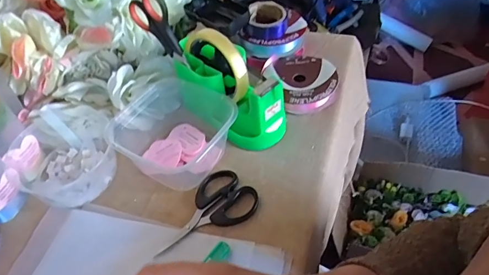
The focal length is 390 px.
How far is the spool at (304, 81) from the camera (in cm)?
50.3
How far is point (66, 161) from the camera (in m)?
0.41
